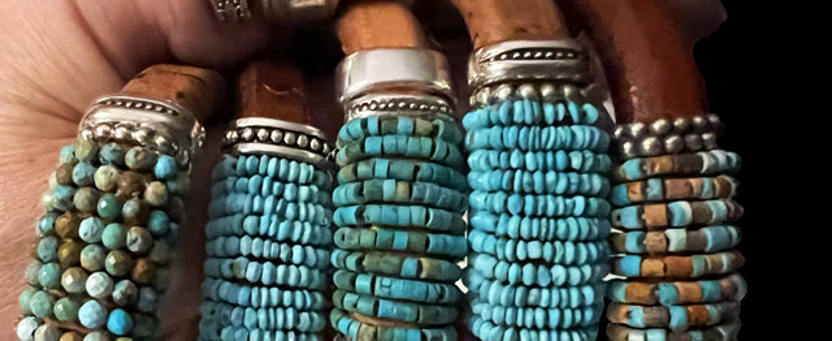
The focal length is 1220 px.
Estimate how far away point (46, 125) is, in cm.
14.8
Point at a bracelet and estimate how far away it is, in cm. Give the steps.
Pixel: (679, 292)
Opposite edges: (609, 293), (746, 289)
Apparent size = √((746 − 609)² + (293 − 289)²) = 137 px
Real size ≈ 1.5 cm
Depth = focal length × real size / apparent size = 1220 × 1.5 / 137 = 13.4 cm
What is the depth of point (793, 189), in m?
0.157
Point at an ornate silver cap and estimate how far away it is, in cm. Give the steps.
Pixel: (144, 125)
Opposite edges: (85, 115), (204, 137)
Apparent size = √((204 − 85)² + (137 − 115)²) = 121 px
Real size ≈ 1.4 cm
Depth = focal length × real size / apparent size = 1220 × 1.4 / 121 = 14.1 cm
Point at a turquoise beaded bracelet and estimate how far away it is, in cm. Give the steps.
Pixel: (540, 160)
Opposite edges: (468, 159), (611, 163)
Apparent size = √((611 − 468)² + (163 − 159)²) = 143 px
Real size ≈ 1.6 cm
Depth = focal length × real size / apparent size = 1220 × 1.6 / 143 = 13.7 cm
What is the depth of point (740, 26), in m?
0.163
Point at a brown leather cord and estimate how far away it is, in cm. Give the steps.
Pixel: (180, 87)
Opposite edges: (128, 82), (224, 93)
Apparent size = √((224 − 128)² + (93 − 82)²) = 97 px
Real size ≈ 1.2 cm
Depth = focal length × real size / apparent size = 1220 × 1.2 / 97 = 15.1 cm
